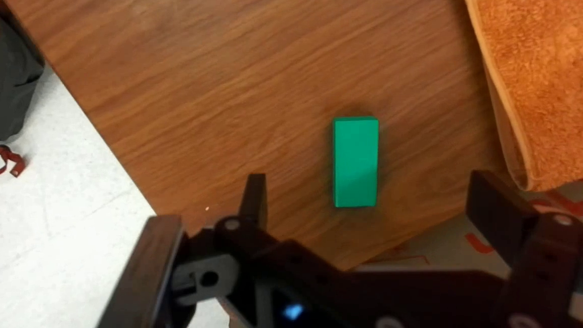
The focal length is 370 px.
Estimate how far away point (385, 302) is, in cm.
7.6
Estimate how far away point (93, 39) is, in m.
0.24
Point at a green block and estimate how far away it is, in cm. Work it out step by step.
Pixel: (355, 128)
Edge pixels: (355, 117), (355, 206)
Apparent size = 206 − 117 = 89 px
Physical size ≈ 6.6 cm
Depth = focal length × physical size ÷ apparent size = 370 × 6.6 ÷ 89 = 27.4 cm
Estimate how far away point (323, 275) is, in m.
0.09
